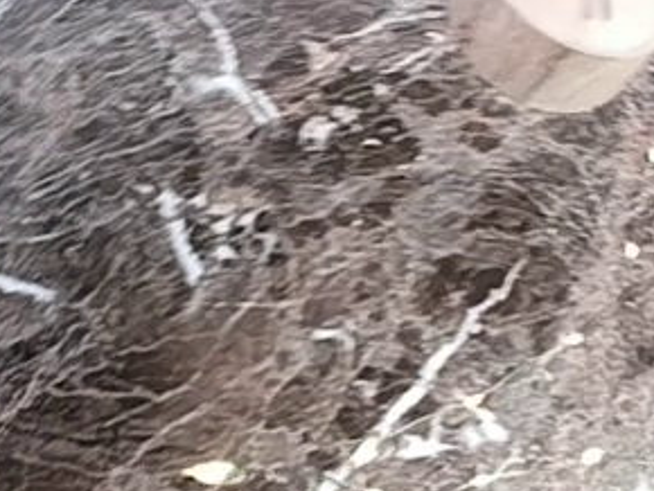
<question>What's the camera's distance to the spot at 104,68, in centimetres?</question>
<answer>30.6</answer>
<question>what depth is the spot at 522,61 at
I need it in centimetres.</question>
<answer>30.6</answer>
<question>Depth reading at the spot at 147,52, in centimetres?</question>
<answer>31.1</answer>
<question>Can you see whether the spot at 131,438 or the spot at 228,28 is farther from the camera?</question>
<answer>spot at 228,28</answer>
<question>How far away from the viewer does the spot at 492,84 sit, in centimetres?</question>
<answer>32.9</answer>
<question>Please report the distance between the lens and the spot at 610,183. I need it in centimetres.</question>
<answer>32.7</answer>
